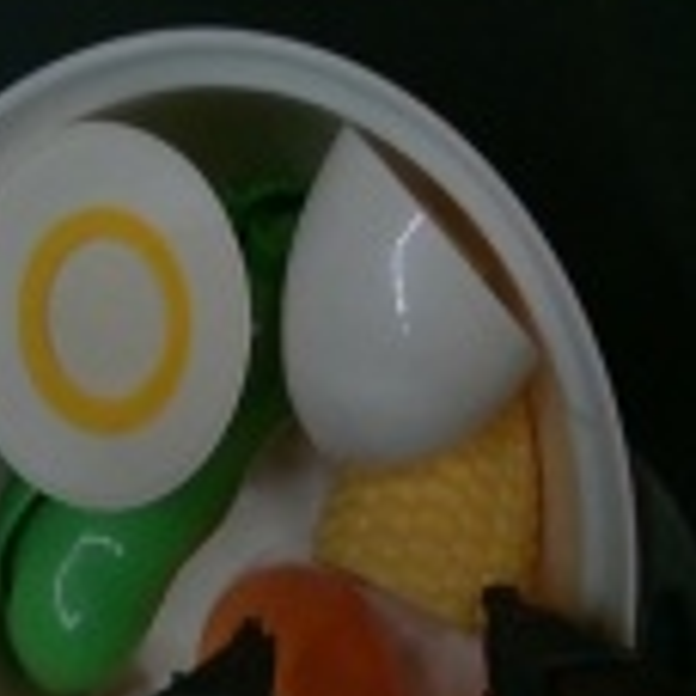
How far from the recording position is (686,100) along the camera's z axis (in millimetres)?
176

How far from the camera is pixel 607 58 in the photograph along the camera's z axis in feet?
0.573

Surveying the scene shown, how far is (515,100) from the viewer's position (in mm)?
175

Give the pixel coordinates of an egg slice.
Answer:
(106, 314)

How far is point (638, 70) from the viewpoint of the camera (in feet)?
0.575

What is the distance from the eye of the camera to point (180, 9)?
6.74 inches
